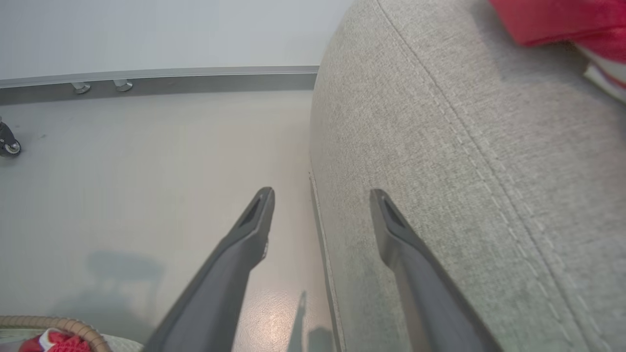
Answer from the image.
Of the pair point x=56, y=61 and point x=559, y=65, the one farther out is point x=56, y=61.
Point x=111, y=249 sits 376 mm from the camera.
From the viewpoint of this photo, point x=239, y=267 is 73 mm away.
